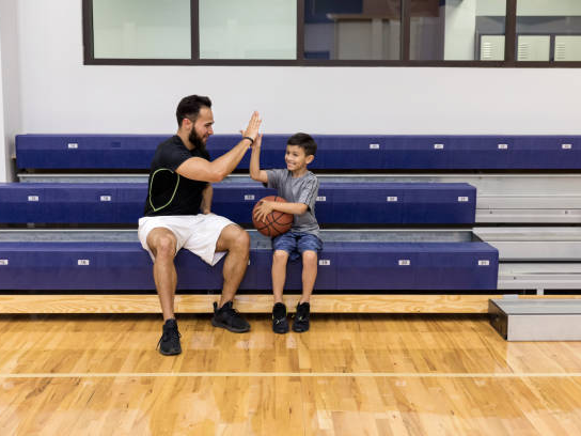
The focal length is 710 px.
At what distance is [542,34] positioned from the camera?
16.7 feet

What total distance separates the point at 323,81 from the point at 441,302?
1911mm

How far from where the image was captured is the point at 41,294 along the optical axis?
3.65 m

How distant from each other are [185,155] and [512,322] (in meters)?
1.68

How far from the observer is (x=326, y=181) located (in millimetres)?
4399

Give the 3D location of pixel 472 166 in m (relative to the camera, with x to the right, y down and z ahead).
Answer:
(1.16, -0.33, 4.52)

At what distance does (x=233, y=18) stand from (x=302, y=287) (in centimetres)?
229

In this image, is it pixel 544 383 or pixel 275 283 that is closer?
pixel 544 383

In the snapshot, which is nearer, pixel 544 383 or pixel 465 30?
pixel 544 383

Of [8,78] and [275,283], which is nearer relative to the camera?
[275,283]

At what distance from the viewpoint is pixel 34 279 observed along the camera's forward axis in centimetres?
355

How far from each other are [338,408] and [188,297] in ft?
4.18

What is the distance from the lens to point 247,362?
2.96 meters

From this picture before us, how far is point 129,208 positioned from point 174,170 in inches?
30.1

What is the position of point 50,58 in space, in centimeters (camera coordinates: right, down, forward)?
(-160, -106, 477)

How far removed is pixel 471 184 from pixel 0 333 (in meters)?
2.91

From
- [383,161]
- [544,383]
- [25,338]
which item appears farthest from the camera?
[383,161]

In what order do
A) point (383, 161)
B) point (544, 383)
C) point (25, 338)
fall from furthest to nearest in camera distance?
point (383, 161) > point (25, 338) > point (544, 383)

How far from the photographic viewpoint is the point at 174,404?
2.53 meters

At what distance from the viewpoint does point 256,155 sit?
137 inches

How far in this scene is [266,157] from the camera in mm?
4417

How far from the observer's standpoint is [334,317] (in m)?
3.63

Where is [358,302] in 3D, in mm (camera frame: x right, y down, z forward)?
(341, 427, 3579)
